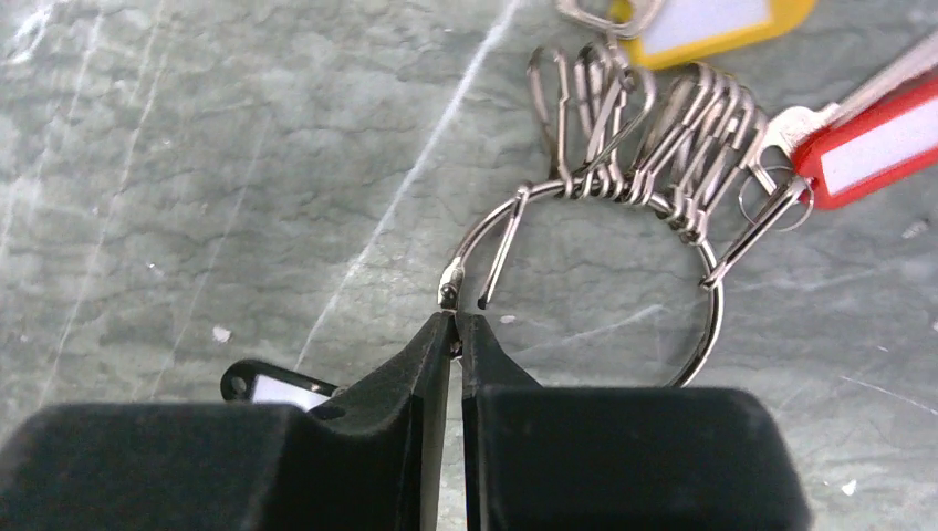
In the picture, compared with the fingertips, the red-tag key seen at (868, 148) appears higher.
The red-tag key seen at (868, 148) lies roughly 12.0 centimetres from the fingertips.
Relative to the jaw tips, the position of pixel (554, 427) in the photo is lower.
